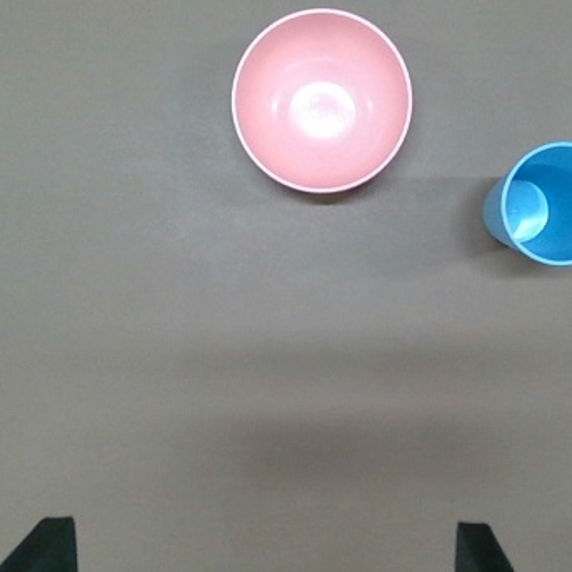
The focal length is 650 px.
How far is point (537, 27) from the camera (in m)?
0.529
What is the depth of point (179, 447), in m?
0.562
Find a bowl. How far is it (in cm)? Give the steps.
Pixel: (322, 97)
Edges: (321, 9), (321, 192)
Size in pixels = 192 - 9 = 183 px
Real size ≈ 13.7 cm
Depth = focal length × real size / size in pixels = 650 × 13.7 / 183 = 48.7 cm
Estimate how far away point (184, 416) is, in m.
0.560
